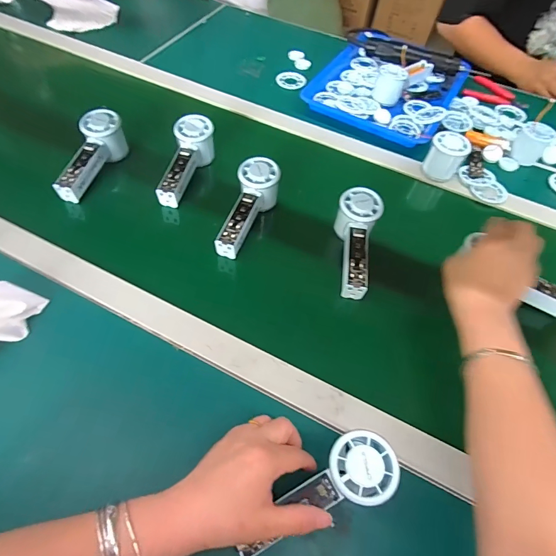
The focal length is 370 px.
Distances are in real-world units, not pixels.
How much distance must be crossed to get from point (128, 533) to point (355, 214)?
419 mm

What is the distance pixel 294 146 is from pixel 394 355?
44.0cm

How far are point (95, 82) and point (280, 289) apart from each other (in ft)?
2.540

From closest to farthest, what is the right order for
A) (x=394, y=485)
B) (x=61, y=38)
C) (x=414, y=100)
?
(x=394, y=485) → (x=414, y=100) → (x=61, y=38)

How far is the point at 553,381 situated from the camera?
111.5 cm

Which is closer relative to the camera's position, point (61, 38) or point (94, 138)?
point (94, 138)

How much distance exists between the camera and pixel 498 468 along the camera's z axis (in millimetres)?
286

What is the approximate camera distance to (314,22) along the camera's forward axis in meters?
2.246

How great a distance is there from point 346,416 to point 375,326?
8.55 inches

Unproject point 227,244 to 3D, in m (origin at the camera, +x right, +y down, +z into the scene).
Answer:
(-0.066, -0.044, 0.483)

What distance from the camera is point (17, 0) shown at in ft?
2.912

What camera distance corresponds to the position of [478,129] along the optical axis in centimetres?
69.7

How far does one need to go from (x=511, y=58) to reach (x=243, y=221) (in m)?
0.805

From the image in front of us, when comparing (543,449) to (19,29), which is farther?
(19,29)

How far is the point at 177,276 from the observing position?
61.8 centimetres

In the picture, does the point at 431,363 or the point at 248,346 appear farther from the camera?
the point at 431,363

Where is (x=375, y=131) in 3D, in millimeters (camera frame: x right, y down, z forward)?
(182, -274, 697)

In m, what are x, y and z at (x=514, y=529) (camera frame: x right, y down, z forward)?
(0.163, 0.174, 0.253)

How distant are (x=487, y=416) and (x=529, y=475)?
5.3 cm

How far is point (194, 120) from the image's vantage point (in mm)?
570

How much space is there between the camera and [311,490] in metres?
0.320

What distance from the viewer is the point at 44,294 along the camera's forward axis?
1.434ft

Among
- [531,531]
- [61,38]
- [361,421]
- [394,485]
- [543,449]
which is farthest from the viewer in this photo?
[61,38]
